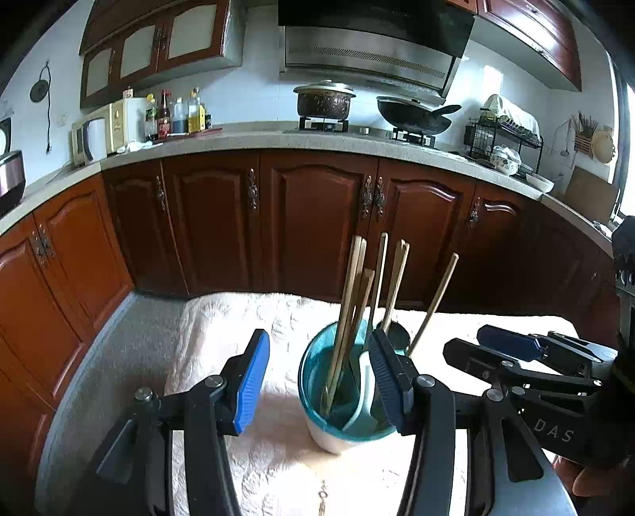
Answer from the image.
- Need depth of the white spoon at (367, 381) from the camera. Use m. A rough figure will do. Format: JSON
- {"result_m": 0.20}
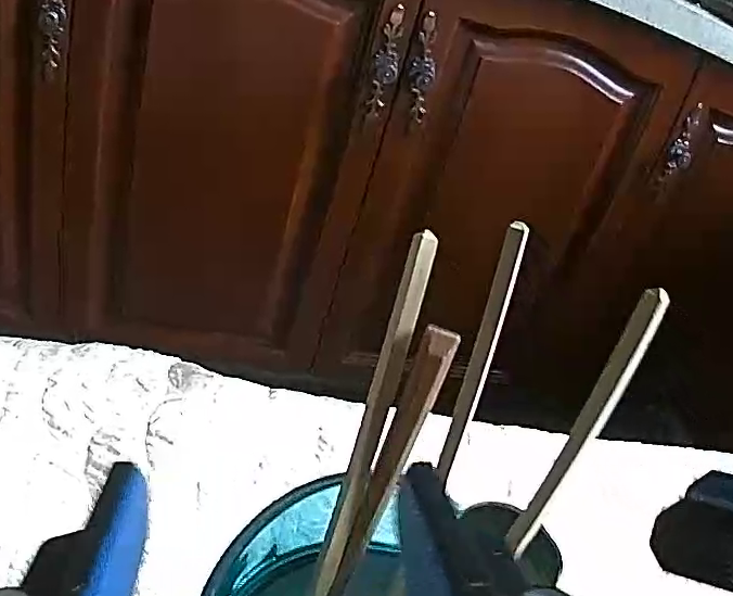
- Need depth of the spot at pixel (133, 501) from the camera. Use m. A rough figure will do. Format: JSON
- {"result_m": 0.11}
